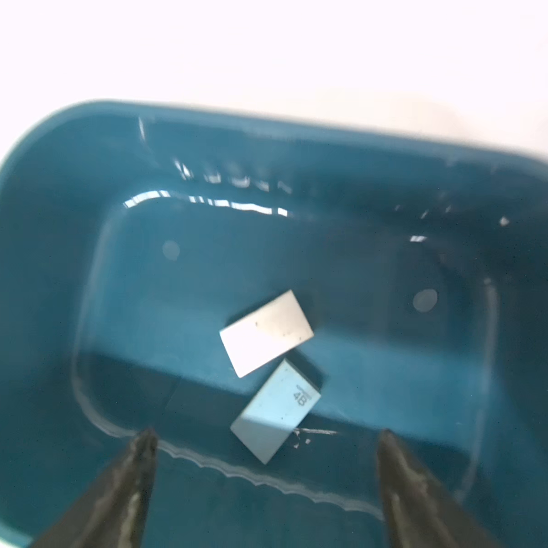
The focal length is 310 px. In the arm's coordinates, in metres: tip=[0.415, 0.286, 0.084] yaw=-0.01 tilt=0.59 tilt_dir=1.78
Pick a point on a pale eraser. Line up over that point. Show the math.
Pale eraser: at (276, 409)
Spot straight below the gripper: (278, 394)
Gap right in the picture ≈ -0.001 m
Gap up in the picture ≈ -0.007 m
Picture right, in the arm's axes = (cos(yaw), sin(yaw)) = (cos(-0.01), sin(-0.01)) = (1.000, -0.010)
Picture up, in the arm's axes = (-sin(yaw), cos(yaw)) = (0.010, 1.000)
Move = gap right · picture right + gap up · picture up = -0.001 · (1.000, -0.010) + (-0.007) · (0.010, 1.000) = (-0.001, -0.007) m
New position = tip + move = (0.415, 0.286) + (-0.001, -0.007) = (0.414, 0.279) m
Length of the move = √((-0.001)² + (-0.007)²) = 0.007 m
Lined up before moving (within 0.02 m)? 0.007 < 0.02, so yes
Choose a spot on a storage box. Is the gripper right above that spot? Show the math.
Storage box: at (18, 284)
Spot straight below the gripper: (278, 394)
Gap right in the picture ≈ -0.118 m
Gap up in the picture ≈ 0.049 m
Picture right, in the arm's axes = (cos(yaw), sin(yaw)) = (cos(-0.01), sin(-0.01)) = (1.000, -0.010)
Picture up, in the arm's axes = (-sin(yaw), cos(yaw)) = (0.010, 1.000)
Move = gap right · picture right + gap up · picture up = -0.118 · (1.000, -0.010) + 0.049 · (0.010, 1.000) = (-0.118, 0.050) m
New position = tip + move = (0.415, 0.286) + (-0.118, 0.050) = (0.297, 0.336) m
Length of the move = √((-0.118)² + 0.050²) = 0.128 m
Lined up (within 0.02 m)? 0.128 ≥ 0.02, so no
